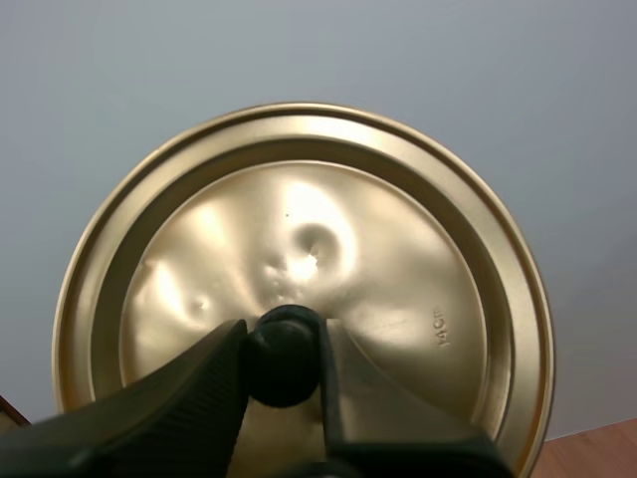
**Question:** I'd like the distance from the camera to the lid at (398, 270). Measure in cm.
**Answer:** Approximately 14.8 cm.

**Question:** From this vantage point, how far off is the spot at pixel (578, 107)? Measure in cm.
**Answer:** About 36.1 cm from the camera.

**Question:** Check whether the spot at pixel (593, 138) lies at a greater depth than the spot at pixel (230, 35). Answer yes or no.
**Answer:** yes

